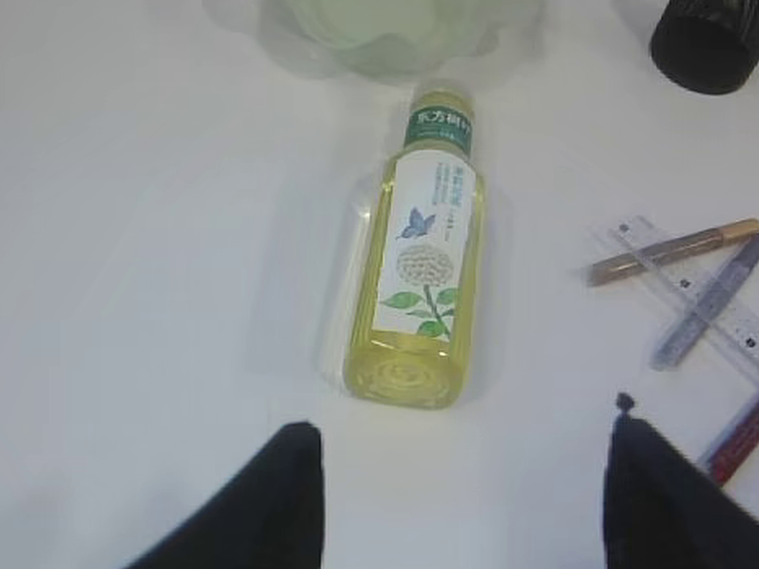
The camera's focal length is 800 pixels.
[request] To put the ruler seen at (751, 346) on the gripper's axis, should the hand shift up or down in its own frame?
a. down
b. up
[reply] a. down
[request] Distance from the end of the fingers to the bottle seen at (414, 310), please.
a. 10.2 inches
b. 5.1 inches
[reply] a. 10.2 inches
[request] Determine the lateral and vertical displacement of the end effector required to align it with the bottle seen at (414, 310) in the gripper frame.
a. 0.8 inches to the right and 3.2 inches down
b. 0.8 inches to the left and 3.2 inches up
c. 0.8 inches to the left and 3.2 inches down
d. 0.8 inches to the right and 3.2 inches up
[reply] c. 0.8 inches to the left and 3.2 inches down
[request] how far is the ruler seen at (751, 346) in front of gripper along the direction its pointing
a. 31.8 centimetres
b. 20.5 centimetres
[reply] a. 31.8 centimetres
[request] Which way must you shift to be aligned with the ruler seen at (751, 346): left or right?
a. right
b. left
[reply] a. right
